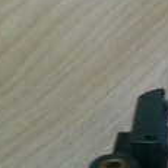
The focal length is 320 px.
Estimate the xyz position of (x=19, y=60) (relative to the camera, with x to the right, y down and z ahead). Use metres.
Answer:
(-0.027, -0.010, 0.149)

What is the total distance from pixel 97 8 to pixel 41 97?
53mm

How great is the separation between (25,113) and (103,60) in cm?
3.9

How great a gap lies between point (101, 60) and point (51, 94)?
0.026 meters

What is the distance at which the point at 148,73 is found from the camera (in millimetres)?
134

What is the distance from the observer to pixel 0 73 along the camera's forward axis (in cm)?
14.8

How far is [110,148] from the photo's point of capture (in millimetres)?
120

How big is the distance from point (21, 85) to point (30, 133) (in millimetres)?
23

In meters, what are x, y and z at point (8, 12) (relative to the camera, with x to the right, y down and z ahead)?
(-0.035, -0.034, 0.166)

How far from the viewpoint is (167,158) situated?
2.92 inches

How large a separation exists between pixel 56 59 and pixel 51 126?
32 millimetres

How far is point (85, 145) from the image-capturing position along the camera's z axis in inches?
4.85

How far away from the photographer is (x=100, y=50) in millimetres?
145

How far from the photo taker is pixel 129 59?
14.0 cm

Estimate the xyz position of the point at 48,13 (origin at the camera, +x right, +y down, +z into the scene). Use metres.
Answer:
(-0.016, -0.033, 0.162)

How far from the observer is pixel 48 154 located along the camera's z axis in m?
0.124

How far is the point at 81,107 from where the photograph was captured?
0.433 feet
